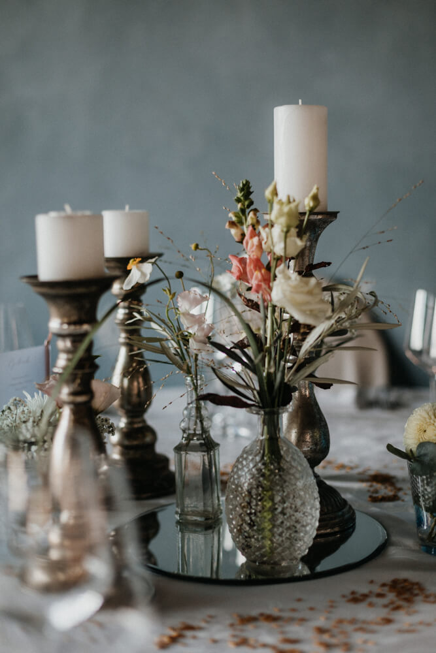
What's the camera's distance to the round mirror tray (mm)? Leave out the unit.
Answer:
962
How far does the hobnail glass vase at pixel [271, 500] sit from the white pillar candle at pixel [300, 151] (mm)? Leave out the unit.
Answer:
331
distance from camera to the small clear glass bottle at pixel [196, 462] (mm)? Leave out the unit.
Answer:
1010
